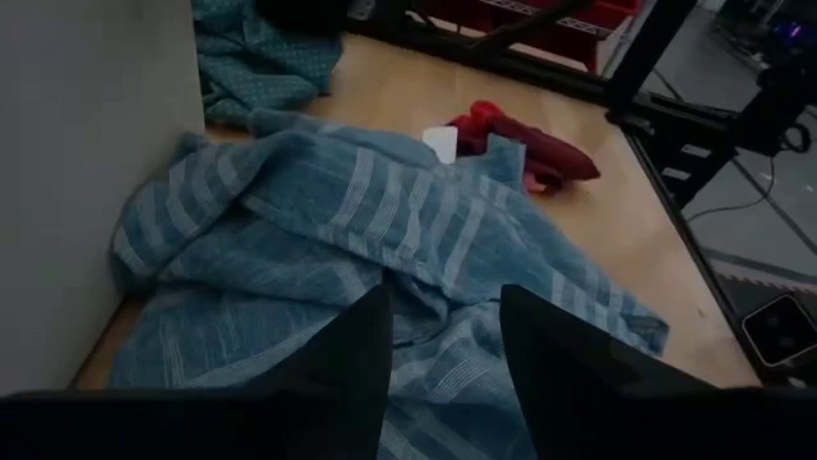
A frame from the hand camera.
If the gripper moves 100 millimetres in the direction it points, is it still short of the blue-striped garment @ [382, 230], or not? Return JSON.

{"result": false}

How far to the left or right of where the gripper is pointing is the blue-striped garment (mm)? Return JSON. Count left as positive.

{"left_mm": 23}

